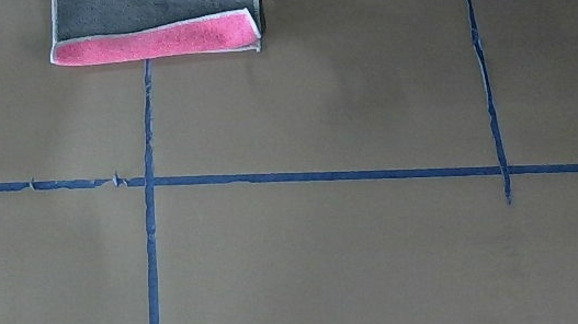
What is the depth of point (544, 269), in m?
0.811
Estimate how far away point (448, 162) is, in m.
0.855
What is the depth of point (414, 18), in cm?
93.2
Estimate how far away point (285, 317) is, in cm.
78.2
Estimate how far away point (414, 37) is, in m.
0.923
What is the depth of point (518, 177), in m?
0.853
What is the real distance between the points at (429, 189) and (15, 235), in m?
0.456
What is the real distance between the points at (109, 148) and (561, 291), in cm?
51.2
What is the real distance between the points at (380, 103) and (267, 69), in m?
0.138
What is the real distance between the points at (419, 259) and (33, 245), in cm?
41.2
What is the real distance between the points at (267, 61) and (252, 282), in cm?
26.0
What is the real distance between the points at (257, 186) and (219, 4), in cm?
22.8
